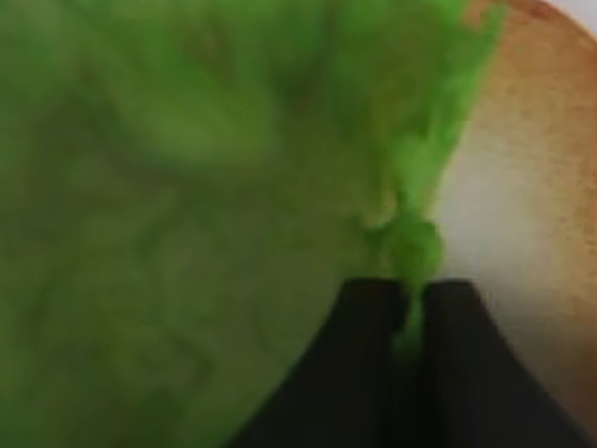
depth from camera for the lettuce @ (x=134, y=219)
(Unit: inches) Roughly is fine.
6
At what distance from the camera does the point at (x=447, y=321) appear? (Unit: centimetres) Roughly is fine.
11
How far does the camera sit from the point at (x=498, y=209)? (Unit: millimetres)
137
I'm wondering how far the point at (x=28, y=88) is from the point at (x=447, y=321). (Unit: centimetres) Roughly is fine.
7
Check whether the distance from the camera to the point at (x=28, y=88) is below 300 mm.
Yes.
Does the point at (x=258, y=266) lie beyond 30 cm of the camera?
No.
